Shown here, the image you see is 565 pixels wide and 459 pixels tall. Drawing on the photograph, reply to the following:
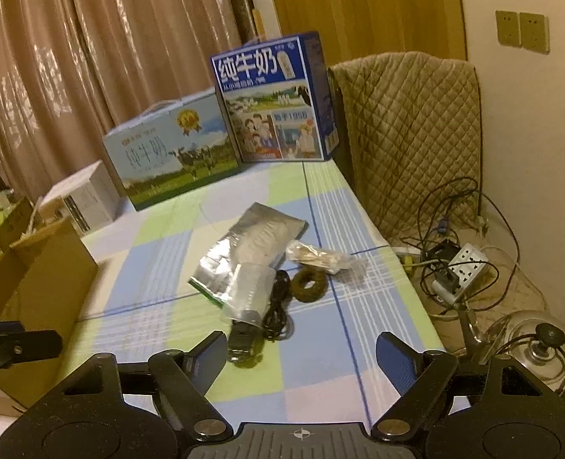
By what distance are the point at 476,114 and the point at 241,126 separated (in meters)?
0.630

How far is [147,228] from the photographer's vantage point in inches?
24.49

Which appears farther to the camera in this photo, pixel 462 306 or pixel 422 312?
pixel 462 306

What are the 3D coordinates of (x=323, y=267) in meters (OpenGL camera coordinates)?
(0.050, -0.046, -0.377)

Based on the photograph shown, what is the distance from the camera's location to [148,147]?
2.056 feet

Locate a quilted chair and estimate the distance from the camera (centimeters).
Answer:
(411,140), 73.4 centimeters

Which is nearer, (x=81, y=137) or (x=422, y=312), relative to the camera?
(x=422, y=312)

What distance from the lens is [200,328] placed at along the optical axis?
1.222ft

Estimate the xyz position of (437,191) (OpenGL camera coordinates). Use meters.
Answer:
(0.435, 0.118, -0.806)

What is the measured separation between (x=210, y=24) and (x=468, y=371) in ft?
5.235

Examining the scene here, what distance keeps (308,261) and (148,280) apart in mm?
274

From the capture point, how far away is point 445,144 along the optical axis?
0.742m

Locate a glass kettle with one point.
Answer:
(541, 341)

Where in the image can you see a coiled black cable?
(277,316)

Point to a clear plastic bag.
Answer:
[248, 293]

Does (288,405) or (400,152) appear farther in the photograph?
(400,152)

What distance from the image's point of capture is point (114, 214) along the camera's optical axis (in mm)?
712

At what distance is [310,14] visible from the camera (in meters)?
0.603

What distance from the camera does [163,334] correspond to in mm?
378

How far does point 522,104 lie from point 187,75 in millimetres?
1414

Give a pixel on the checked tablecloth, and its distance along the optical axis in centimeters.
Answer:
(168, 266), 49.6 centimeters

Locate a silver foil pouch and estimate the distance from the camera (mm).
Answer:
[252,245], 414 mm

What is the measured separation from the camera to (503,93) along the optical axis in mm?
585
